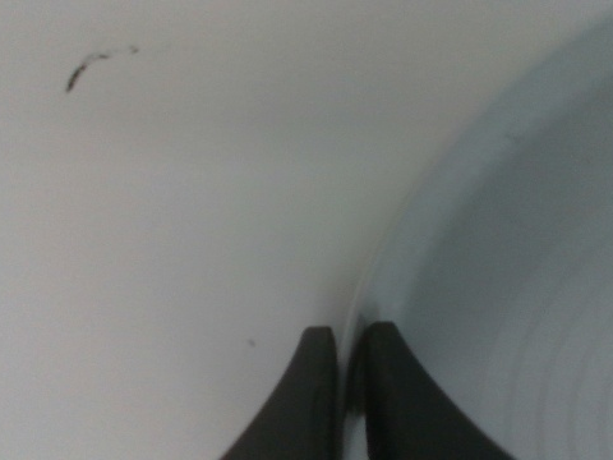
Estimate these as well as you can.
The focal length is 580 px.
Question: Camera distance of the point at column 572, row 419 (millimeters)? Number only.
Answer: 126

Question: What is the direct line distance between the small dark scuff located at column 73, row 79 and the point at column 304, row 187 (millimeters)? Number only.
Answer: 49

Question: the depth at the point at column 304, row 187 (millimeters)? Number only.
Answer: 117

